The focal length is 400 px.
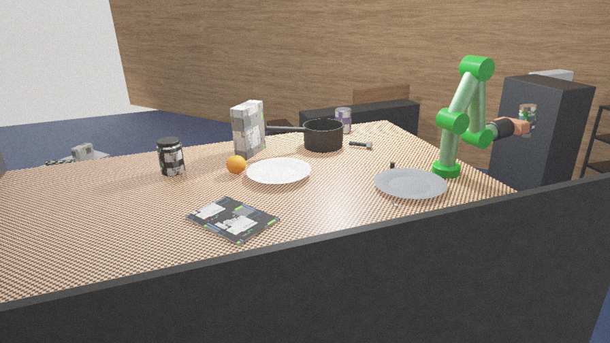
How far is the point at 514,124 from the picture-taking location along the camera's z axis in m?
1.476

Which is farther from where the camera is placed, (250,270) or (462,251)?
(462,251)

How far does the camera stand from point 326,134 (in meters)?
1.614

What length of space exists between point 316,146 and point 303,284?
974 millimetres

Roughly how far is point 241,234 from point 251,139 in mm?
585

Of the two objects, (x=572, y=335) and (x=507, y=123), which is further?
(x=507, y=123)

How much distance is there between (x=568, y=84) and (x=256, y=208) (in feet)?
5.272

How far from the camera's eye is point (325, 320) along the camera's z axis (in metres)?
0.771

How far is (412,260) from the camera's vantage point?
30.96 inches

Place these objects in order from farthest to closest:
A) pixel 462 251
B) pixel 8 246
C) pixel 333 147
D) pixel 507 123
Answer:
pixel 333 147 > pixel 507 123 > pixel 8 246 > pixel 462 251

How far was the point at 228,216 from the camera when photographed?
3.888 feet

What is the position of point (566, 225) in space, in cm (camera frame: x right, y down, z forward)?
(58.9, 12.2, 90.6)

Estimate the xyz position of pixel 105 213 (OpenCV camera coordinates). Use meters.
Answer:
(-0.611, 0.129, 1.237)

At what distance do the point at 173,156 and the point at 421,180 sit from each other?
34.46 inches

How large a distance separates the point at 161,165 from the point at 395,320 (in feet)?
3.268

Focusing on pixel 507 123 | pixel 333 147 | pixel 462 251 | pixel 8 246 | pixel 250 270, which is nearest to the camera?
pixel 250 270

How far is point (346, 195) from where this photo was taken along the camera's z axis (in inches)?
51.32

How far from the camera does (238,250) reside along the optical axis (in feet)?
3.425

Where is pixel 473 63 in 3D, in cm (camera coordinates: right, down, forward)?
(54.0, -34.6, 129.1)

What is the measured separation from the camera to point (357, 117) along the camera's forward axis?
284.8 cm

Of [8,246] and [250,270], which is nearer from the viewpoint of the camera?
[250,270]

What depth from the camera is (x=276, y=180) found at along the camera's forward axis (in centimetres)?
141.5

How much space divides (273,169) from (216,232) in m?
0.451
